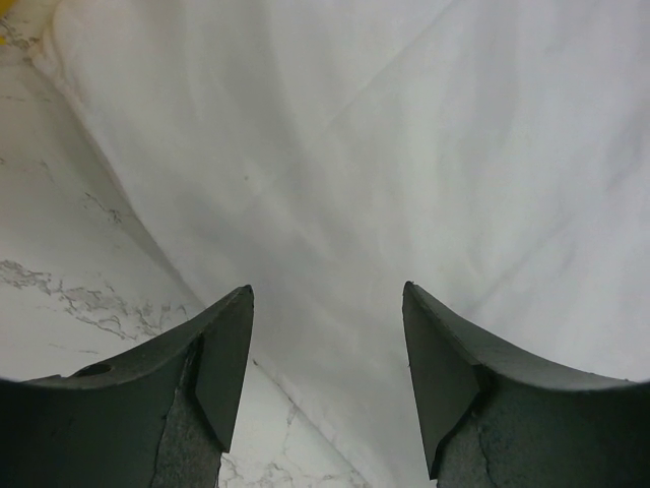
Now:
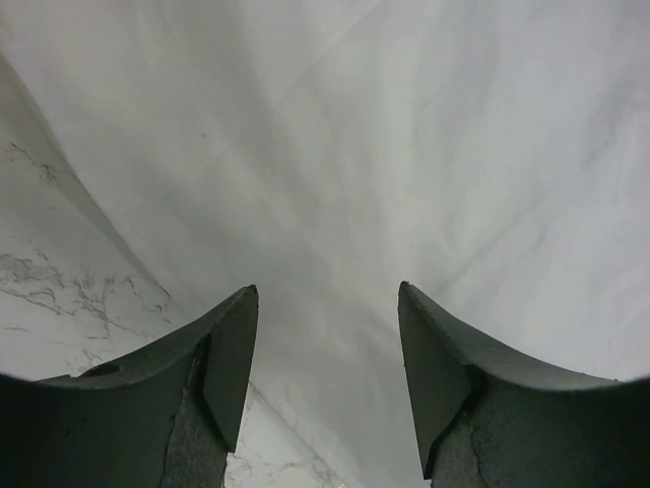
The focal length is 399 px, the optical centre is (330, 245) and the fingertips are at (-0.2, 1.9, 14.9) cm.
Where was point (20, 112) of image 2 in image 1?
[93, 166]
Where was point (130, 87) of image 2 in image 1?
[183, 140]
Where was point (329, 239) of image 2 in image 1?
[360, 265]
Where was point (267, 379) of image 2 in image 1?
[306, 397]
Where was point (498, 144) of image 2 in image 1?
[521, 173]
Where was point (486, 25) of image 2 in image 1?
[506, 63]
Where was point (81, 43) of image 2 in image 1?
[142, 105]
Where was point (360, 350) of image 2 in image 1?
[391, 368]
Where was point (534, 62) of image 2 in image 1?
[555, 93]
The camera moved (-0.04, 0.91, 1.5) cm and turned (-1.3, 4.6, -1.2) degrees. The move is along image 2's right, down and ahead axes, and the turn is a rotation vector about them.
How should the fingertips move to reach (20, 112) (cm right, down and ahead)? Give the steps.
Match in image 1: (93, 166)
Lens distortion: small
With the camera's turn undone = (93, 166) rotated by (1.3, -4.6, 1.2) degrees = (48, 146)
Disparity in y = 146 - 112 = 34 px
Pixels from centre = 146 - 245 = -99 px
Depth = (focal length × move down - pixels from centre × move ahead) / disparity = (399 × 0.91 - (-99) × 1.5) / 34 = (363.09 - (-148.5)) / 34 = 511.59 / 34 = 15.0 cm
Right of the camera ≈ -11.8 cm
Down from the camera ≈ -5.1 cm
Offset = (right, down, depth) - fingertips = (-11.8, -5.1, 15.0) - (-0.2, 1.9, 14.9) = (-11.6, -7.0, 0.1) cm
If I closed now, would that point be between the fingertips? no
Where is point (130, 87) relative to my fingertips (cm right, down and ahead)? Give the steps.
Match in image 1: (183, 140)
Lens distortion: small
With the camera's turn undone = (183, 140) rotated by (1.3, -4.6, 1.2) degrees = (147, 123)
Disparity in y = 123 - 87 = 36 px
Pixels from centre = 123 - 245 = -122 px
Depth = (focal length × move down - pixels from centre × move ahead) / disparity = (399 × 0.91 - (-122) × 1.5) / 36 = (363.09 - (-183)) / 36 = 546.09 / 36 = 15.2 cm
Right of the camera = (x - centre x) × depth / focal length = (130 - 330) × 15.2 / 399 = -7.6 cm
Down from the camera = (y - centre y) × depth / focal length = (87 - 245) × 15.2 / 399 = -6.0 cm
Offset = (right, down, depth) - fingertips = (-7.6, -6.0, 15.2) - (-0.2, 1.9, 14.9) = (-7.4, -7.9, 0.3) cm
If I closed now, would that point be between the fingertips? no
